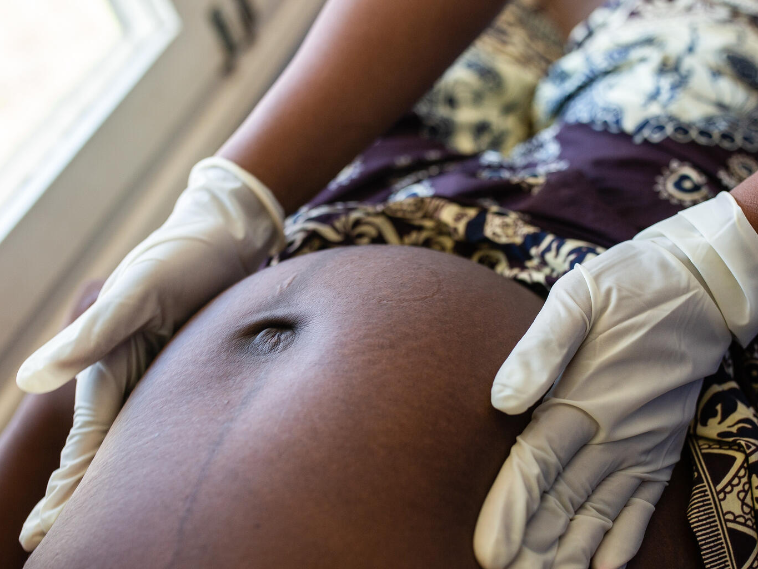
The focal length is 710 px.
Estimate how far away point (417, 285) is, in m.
0.297
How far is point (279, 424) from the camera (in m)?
0.253
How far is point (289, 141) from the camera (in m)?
0.385
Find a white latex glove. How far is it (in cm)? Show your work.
Pixel: (149, 312)
Endpoints: (21, 542), (249, 174)
Size in pixels = sqrt((249 - 21)**2 + (542 - 174)**2) = 433 px
Real size ~ 20.0 cm
Distance = focal length * real size / size in pixels = 710 * 20.0 / 433 = 32.8 cm
